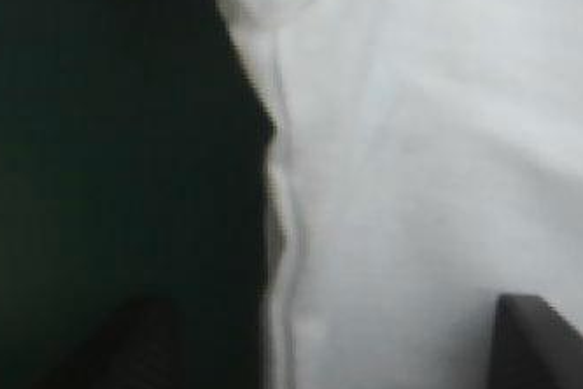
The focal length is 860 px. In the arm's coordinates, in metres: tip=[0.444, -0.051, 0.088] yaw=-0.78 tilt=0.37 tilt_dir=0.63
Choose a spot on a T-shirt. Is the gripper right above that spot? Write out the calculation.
T-shirt: pixel (559, 6)
Going straight down, the gripper lands at: (340, 343)
Error right in the image ≈ 0.036 m
Error up in the image ≈ 0.049 m
Image right, in the arm's axes = (cos(yaw), sin(yaw)) = (cos(-0.78), sin(-0.78)) = (0.711, -0.703)
Image up, in the arm's axes = (-sin(yaw), cos(yaw)) = (0.703, 0.711)
Move = error right × image right + error up × image up = 0.036 × (0.711, -0.703) + 0.049 × (0.703, 0.711) = (0.060, 0.010) m
Target = tip + move = (0.444, -0.051) + (0.060, 0.010) = (0.504, -0.041) m
Length of the move = √(0.060² + 0.010²) = 0.061 m
Lined up (within 0.02 m)? 0.061 ≥ 0.02, so no
